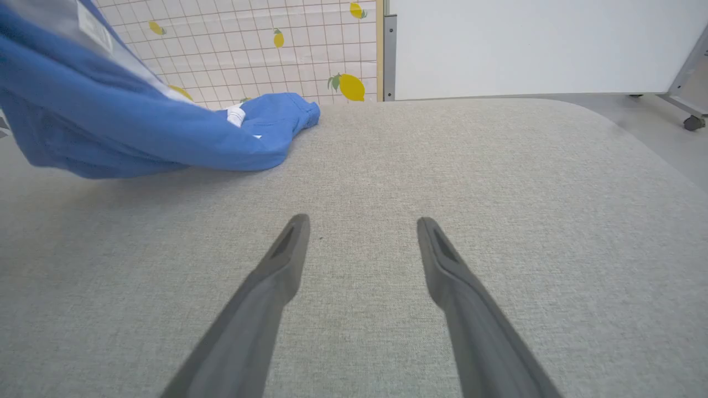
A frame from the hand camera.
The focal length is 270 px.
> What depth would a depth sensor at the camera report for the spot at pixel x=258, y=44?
80.1 centimetres
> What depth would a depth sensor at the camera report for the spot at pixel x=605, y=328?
16.6 centimetres
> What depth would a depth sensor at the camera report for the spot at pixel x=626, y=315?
17.1 centimetres
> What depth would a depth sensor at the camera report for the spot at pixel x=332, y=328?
17.2 centimetres
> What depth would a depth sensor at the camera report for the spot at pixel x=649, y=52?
94.0 centimetres
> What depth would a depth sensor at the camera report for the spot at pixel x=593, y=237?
21.5 centimetres
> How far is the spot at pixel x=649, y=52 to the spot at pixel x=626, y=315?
134.0 centimetres
